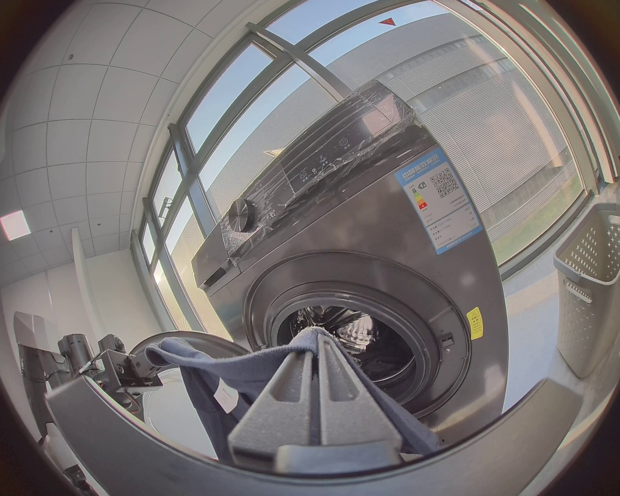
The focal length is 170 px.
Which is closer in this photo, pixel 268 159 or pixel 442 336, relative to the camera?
pixel 442 336

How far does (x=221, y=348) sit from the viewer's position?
31.8 cm

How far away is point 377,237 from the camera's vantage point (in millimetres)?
203

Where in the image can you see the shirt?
(259, 368)

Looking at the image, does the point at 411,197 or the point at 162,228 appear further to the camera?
the point at 162,228

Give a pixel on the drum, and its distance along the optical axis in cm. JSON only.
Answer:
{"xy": [356, 335], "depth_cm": 55.6}

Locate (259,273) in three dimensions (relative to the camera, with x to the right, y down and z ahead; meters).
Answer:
(-0.099, 0.049, 0.304)

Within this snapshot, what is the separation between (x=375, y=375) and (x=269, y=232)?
43.5 centimetres

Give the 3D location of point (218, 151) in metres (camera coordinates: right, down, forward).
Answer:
(-0.860, -0.889, 1.295)

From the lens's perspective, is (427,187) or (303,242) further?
(303,242)

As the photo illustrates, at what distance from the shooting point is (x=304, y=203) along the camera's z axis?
0.754ft

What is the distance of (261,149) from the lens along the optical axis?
1.137m

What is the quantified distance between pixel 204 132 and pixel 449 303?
208.8 cm

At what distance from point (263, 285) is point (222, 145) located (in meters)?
1.557

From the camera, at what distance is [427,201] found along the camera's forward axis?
0.555ft

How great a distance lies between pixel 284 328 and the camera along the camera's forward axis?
338 mm

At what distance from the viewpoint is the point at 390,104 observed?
0.505 feet

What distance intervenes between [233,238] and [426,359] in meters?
0.402

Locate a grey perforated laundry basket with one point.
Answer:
(592, 284)

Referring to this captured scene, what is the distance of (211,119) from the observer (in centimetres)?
123.6
